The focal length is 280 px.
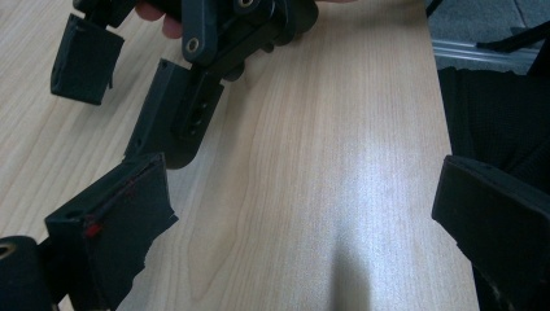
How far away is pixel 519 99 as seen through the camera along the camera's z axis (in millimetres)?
210

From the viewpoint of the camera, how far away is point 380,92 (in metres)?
0.188

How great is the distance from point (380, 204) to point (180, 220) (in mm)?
105

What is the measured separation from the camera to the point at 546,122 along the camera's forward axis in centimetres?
20.0

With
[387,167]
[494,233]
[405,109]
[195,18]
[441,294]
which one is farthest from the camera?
[405,109]

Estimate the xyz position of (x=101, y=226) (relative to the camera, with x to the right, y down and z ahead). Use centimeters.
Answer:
(-3.5, 1.4, 5.7)

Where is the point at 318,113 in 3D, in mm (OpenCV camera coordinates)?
(28, -27, 179)

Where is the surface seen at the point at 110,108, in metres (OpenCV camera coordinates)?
(-0.107, -0.031, 0.182)

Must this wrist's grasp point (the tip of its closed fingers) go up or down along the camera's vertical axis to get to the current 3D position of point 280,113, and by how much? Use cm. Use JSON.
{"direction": "up", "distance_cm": 3.4}

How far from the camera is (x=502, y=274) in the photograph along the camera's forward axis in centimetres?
6.8

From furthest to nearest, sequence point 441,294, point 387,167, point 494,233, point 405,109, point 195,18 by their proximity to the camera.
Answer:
point 405,109 → point 387,167 → point 441,294 → point 195,18 → point 494,233

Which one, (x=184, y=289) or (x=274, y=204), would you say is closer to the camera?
(x=184, y=289)

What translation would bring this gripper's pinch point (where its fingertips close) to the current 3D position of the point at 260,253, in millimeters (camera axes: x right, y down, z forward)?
(-17, 40, 24)

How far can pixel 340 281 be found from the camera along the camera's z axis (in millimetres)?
131

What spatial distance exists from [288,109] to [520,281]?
0.457 feet

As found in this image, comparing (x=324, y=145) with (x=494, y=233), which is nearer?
(x=494, y=233)

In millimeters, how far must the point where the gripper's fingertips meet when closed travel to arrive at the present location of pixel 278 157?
51

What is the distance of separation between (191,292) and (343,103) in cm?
13.9

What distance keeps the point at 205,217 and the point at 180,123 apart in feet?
0.215

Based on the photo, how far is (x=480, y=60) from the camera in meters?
0.941

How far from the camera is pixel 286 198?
0.496 feet

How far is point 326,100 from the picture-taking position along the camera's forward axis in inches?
7.28

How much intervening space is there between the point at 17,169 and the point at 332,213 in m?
0.180

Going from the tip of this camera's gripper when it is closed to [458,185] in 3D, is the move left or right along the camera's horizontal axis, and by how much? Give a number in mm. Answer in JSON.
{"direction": "right", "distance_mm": 43}

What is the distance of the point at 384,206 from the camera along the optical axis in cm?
14.9

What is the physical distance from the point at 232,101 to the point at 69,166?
10.3cm

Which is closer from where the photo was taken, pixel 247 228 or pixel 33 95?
pixel 247 228
